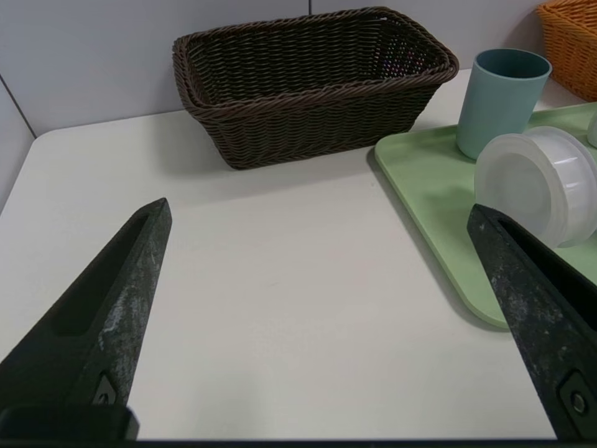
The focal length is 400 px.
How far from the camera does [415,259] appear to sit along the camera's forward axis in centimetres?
36.6

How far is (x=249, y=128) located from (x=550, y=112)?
385 mm

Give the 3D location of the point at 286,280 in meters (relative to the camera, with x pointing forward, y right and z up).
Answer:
(0.355, -0.011, -0.050)

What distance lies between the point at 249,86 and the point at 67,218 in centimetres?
28.5

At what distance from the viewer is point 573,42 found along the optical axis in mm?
528

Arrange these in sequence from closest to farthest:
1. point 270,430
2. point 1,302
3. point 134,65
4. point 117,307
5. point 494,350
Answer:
1. point 117,307
2. point 270,430
3. point 494,350
4. point 1,302
5. point 134,65

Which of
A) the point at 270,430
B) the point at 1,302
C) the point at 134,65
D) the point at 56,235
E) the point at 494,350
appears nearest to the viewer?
the point at 270,430

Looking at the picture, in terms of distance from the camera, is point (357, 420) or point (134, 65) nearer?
point (357, 420)

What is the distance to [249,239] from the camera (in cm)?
39.3

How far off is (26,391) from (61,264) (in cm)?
36.8

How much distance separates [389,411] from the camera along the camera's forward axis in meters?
0.27

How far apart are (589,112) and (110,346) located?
2.064 feet

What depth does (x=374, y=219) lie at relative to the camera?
405 millimetres

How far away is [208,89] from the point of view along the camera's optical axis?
0.52 m

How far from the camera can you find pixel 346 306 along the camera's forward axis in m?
0.33

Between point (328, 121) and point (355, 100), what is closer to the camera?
point (355, 100)

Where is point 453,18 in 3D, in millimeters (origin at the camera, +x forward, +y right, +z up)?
(574, 220, 292)

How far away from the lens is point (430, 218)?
1.306 ft

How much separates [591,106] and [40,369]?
2.102 ft

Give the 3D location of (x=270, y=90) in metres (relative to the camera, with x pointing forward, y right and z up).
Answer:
(0.556, -0.040, 0.185)

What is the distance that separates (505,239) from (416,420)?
20.9cm

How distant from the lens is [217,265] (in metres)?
0.37

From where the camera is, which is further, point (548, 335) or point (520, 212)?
point (520, 212)
